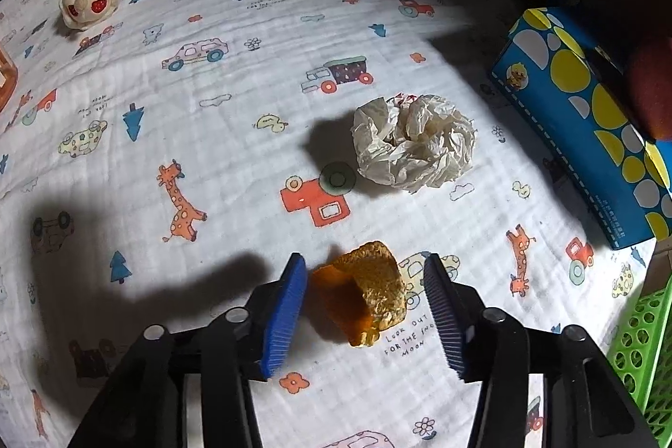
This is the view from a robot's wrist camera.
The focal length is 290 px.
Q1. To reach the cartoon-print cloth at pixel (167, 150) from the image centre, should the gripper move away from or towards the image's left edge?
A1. towards

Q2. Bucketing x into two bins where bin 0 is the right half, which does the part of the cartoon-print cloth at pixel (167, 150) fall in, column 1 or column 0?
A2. column 1

